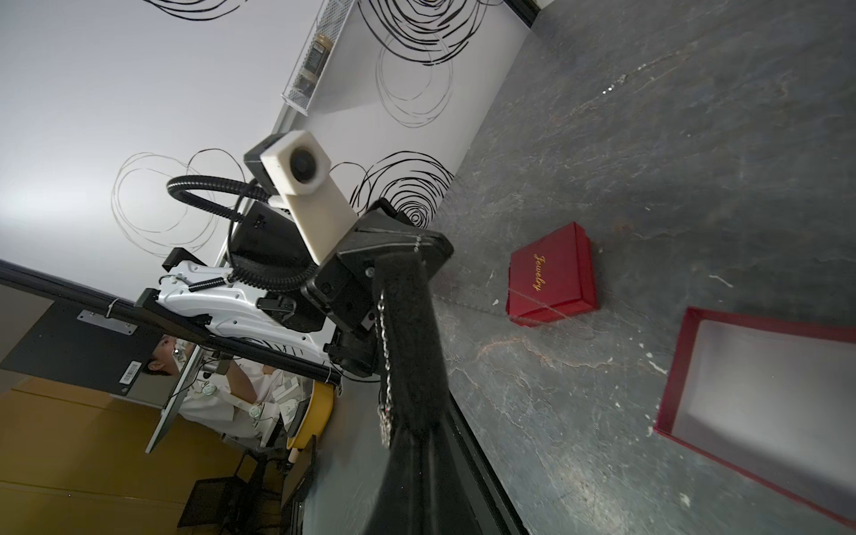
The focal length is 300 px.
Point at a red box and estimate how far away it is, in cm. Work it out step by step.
Position in the image: (551, 273)
Edge pixels: (509, 287), (591, 263)
Apparent size = √((591 − 509)² + (287 − 263)²) = 85 px
True size ≈ 8.8 cm
Distance = focal length × true size / apparent size = 300 × 8.8 / 85 = 31.1 cm
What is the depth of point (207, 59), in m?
0.60
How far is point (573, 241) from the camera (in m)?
0.30
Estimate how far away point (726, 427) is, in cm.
18.6
